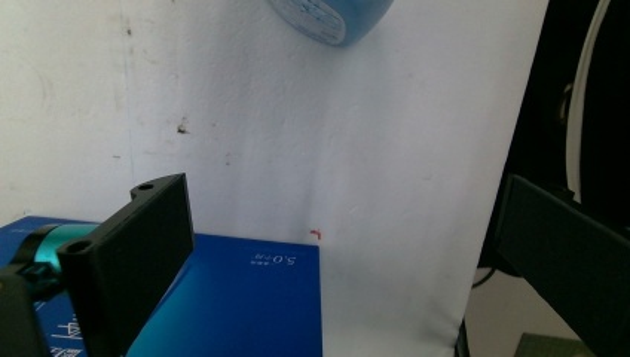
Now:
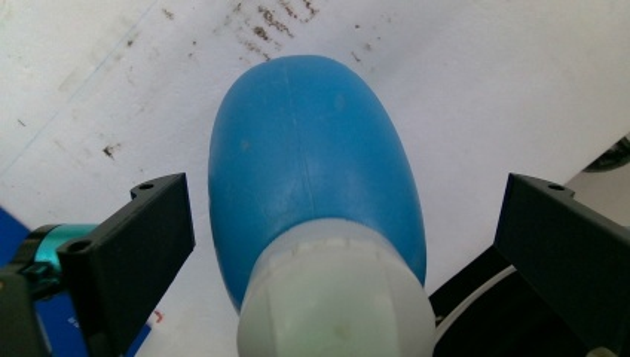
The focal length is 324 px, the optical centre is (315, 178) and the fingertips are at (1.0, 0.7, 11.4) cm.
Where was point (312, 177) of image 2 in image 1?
out of view
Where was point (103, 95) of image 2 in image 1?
[145, 90]
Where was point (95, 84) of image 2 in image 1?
[134, 85]
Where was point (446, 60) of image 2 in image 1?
out of view
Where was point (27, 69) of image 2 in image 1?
[89, 113]
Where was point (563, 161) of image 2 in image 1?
out of view
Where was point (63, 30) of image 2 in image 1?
[85, 64]
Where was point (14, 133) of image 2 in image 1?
[117, 167]
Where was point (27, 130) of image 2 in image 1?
[123, 158]
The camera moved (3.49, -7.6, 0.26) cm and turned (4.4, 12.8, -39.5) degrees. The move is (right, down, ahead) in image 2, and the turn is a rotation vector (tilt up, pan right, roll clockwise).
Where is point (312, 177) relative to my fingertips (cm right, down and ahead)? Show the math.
Match in image 1: out of view, so can't triangulate
Estimated depth: about 8.5 cm
Right of the camera = (x - centre x) * depth / focal length = (312 - 315) * 8.5 / 324 = -0.1 cm
Down from the camera = (y - centre y) * depth / focal length = (177 - 178) * 8.5 / 324 = 0.0 cm
From the fingertips = (right, down, depth) - fingertips = (-0.1, 0.0, 8.5) - (1.0, 0.7, 11.4) = (-1.1, -0.7, -2.9) cm
Is that point where the fingertips would close? maybe
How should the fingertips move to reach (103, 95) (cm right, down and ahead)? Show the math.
Match in image 1: (145, 90)
Lens distortion: small
With the camera's turn undone = (145, 90) rotated by (-4.4, -12.8, 39.5) degrees = (155, -15)
Shift in y = -15 - 95 = -110 px
Pixels from centre = -15 - 178 = -193 px
Depth = (focal length * move down - pixels from centre * move ahead) / shift = (324 * (-7.6) - (-193) * 0.26) / (-110) = (-2462.4 - (-50.18)) / (-110) = -2412.22 / (-110) = 21.9 cm
Right of the camera: about -14.5 cm
Down from the camera: about -5.7 cm
From the fingertips = (right, down, depth) - fingertips = (-14.5, -5.7, 21.9) - (1.0, 0.7, 11.4) = (-15.5, -6.4, 10.5) cm
Is that point where the fingertips would close? no
